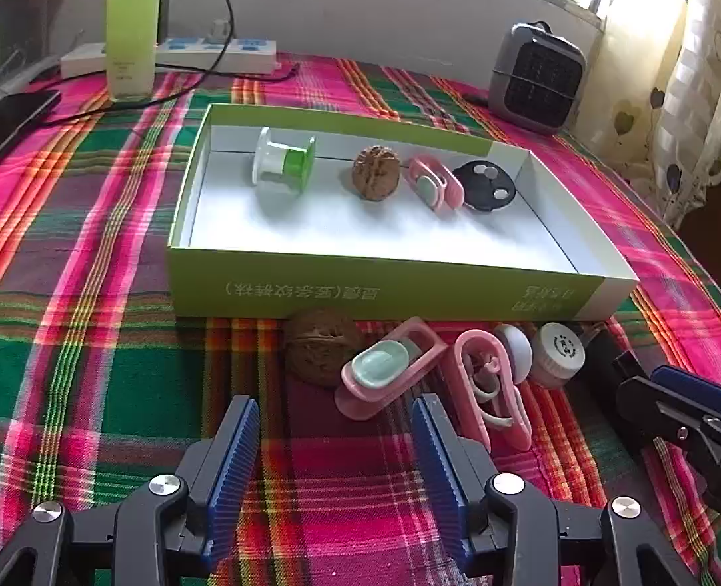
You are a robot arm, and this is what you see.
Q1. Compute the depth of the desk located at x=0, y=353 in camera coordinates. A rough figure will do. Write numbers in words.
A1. one hundred twenty millimetres

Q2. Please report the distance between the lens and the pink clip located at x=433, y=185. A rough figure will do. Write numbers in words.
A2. two hundred forty-nine millimetres

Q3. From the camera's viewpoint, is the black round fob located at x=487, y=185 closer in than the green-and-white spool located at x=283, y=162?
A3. no

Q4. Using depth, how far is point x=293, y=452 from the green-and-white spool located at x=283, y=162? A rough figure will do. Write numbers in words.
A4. one hundred fifty-five millimetres

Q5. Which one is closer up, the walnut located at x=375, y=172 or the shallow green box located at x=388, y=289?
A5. the shallow green box

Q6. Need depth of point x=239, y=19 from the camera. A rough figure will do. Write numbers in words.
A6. five hundred millimetres

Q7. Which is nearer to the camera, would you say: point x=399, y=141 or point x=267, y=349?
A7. point x=267, y=349

